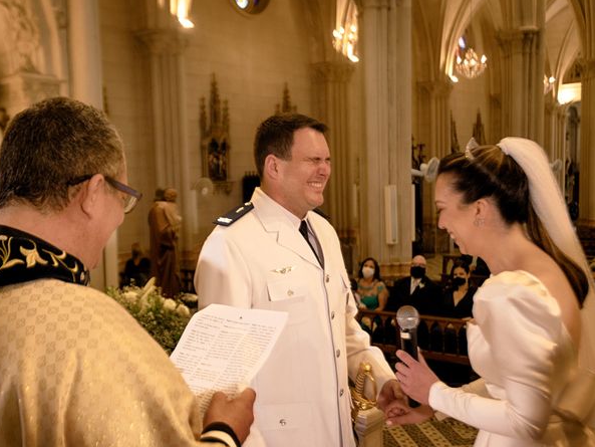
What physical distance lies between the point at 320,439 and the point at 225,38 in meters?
13.3

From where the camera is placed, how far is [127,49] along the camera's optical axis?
1272 centimetres

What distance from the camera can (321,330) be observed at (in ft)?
8.15

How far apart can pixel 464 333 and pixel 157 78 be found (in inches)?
359

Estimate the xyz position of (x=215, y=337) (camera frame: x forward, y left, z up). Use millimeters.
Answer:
(1621, 224, -308)

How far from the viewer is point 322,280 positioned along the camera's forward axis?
257cm

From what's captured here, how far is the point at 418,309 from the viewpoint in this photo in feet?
22.0

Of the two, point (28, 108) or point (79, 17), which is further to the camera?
point (79, 17)

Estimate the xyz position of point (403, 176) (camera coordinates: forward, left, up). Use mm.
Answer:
(9444, -1680, 745)

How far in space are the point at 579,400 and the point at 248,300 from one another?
122cm

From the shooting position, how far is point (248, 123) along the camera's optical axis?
49.3ft

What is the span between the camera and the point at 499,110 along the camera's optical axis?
25.2 m

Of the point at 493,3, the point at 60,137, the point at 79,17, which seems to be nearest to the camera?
the point at 60,137

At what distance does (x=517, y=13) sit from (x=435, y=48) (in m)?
5.74

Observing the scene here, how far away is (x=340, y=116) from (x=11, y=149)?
1590cm

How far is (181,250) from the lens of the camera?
13.3 m

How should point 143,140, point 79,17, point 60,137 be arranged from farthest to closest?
point 143,140 → point 79,17 → point 60,137

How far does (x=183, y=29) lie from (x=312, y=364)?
11.5m

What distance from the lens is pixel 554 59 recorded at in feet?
92.2

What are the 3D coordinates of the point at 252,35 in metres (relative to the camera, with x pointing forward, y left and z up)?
(15.10, 1.14, 4.75)

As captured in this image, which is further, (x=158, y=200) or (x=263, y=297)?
(x=158, y=200)

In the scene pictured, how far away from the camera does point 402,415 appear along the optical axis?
2.47 meters

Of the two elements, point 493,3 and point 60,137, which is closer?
point 60,137
